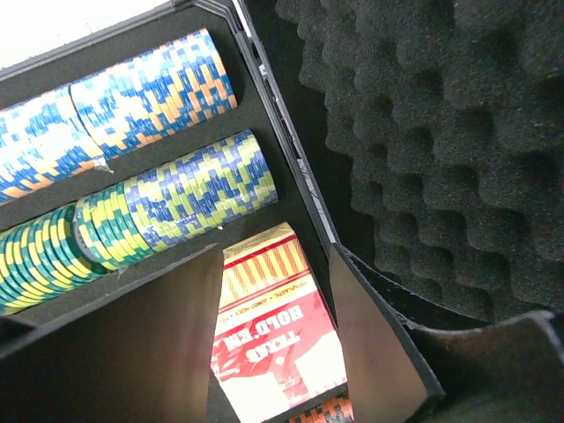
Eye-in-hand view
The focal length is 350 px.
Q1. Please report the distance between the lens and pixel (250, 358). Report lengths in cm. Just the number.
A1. 17.8

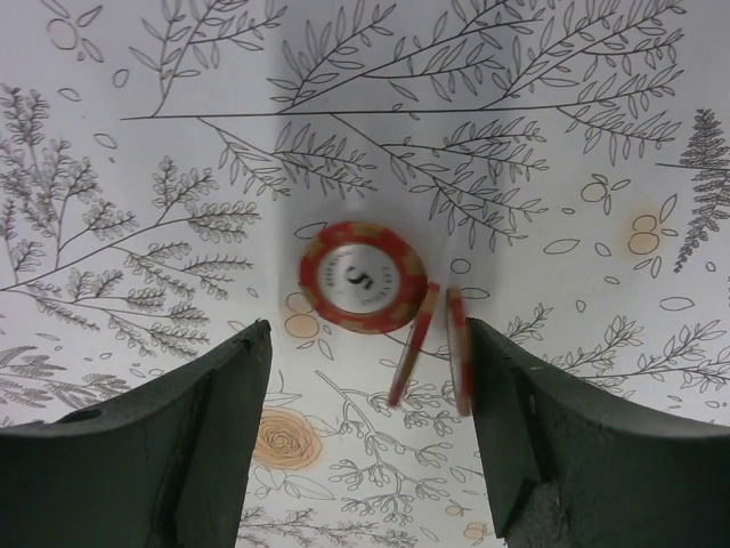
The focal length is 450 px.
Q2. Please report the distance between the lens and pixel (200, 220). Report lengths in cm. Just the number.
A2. 14.8

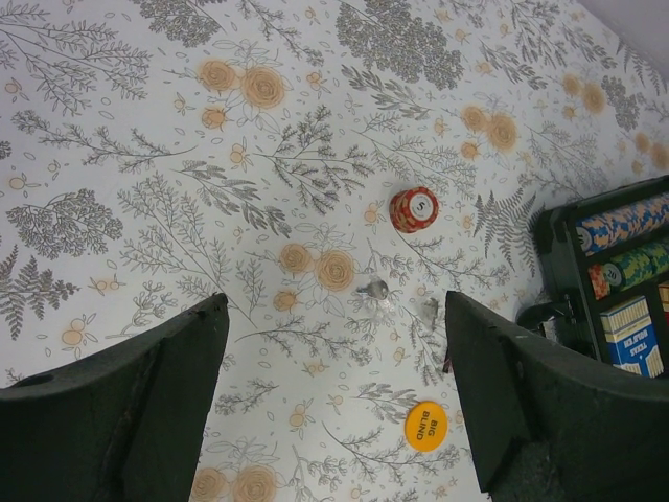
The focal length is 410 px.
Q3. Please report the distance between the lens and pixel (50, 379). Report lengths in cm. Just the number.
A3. 7.6

